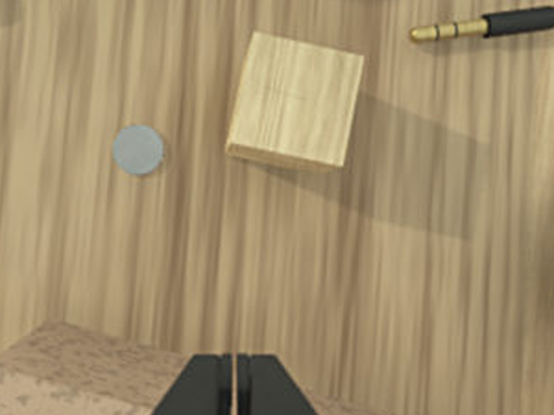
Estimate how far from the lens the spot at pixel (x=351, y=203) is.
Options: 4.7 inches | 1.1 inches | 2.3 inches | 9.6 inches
9.6 inches
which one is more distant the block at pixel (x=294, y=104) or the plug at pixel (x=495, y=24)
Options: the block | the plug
the plug
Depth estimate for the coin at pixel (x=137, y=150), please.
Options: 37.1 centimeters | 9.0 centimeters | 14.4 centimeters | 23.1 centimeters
23.1 centimeters
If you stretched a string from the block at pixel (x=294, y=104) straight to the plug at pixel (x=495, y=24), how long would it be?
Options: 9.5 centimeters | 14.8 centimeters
9.5 centimeters
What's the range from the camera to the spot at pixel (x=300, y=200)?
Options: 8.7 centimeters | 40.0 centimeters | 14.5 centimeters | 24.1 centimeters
24.1 centimeters
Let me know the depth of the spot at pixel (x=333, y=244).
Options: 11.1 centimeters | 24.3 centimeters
24.3 centimeters
